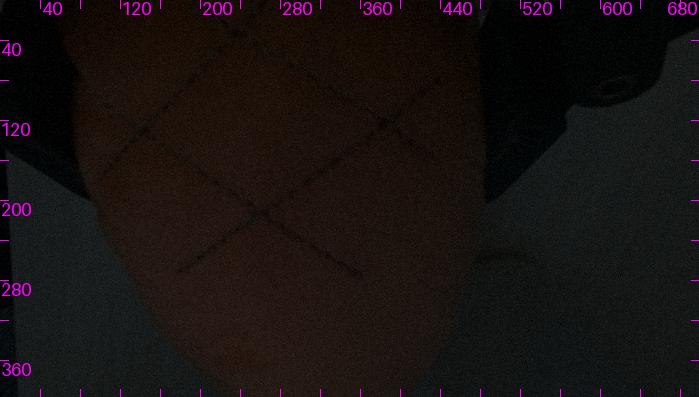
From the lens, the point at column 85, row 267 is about 26.8 cm away.
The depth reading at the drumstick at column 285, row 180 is 6.2 cm.
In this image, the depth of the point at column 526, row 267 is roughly 24.1 cm.
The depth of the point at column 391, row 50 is 6.2 cm.
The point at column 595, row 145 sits 23.8 cm from the camera.
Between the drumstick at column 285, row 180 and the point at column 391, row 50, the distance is 2.4 cm.
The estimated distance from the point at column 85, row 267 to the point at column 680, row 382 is 40.2 cm.
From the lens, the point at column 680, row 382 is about 29.0 cm away.
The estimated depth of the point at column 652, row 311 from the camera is 27.2 cm.
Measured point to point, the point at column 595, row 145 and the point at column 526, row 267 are 7.6 cm apart.
